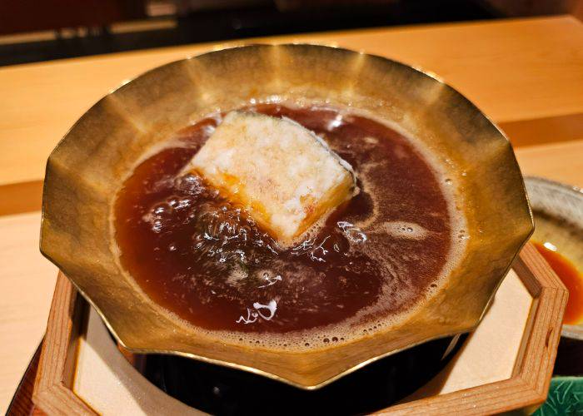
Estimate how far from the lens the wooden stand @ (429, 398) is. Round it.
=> 8 in
